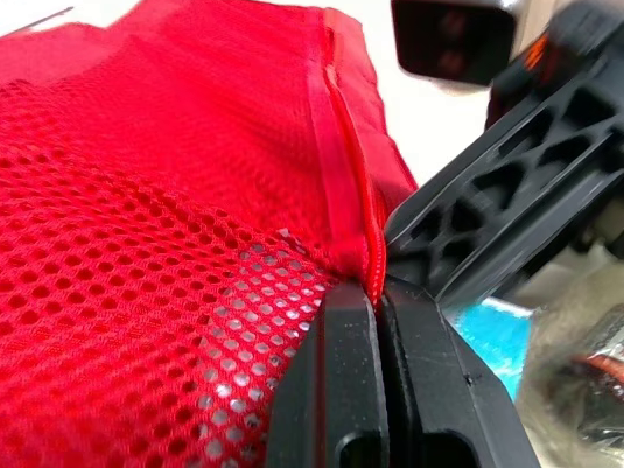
Question: Estimate, in the real 3D scene, the distance from point (112, 423) to point (21, 290). Reply in plain English.
Answer: Point (112, 423) and point (21, 290) sit about 1.5 in from each other.

Question: How far is point (457, 229) away from point (608, 176)? Reply in plain English.
Answer: The 3D distance between point (457, 229) and point (608, 176) comes to 1.3 in.

Question: Estimate the distance from the camera to point (92, 426). Reply in plain English.
Answer: The camera is separated from point (92, 426) by 3.1 in.

Question: the depth at point (608, 176)? Reply in plain English.
Answer: From the lens, point (608, 176) is about 3.6 in away.

Question: For this image, determine the depth of point (120, 340). Reply in plain English.
Answer: Point (120, 340) is at a depth of 3.5 in.

Question: Is point (21, 290) less than 5.8 in away from where the picture was taken? Yes or no?
Answer: yes

